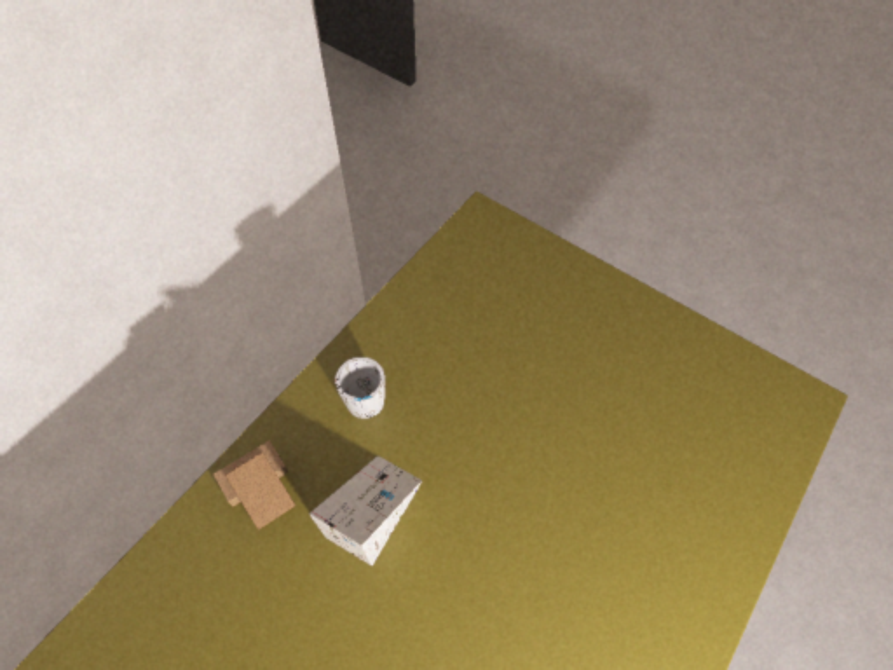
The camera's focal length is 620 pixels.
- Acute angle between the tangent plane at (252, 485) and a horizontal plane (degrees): 27
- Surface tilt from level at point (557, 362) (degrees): 0
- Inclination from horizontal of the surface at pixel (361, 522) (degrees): 44
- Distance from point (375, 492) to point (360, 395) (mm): 147
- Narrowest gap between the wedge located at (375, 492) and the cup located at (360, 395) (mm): 51
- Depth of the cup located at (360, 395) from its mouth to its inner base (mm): 60
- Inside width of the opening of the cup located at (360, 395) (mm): 49
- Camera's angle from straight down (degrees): 30
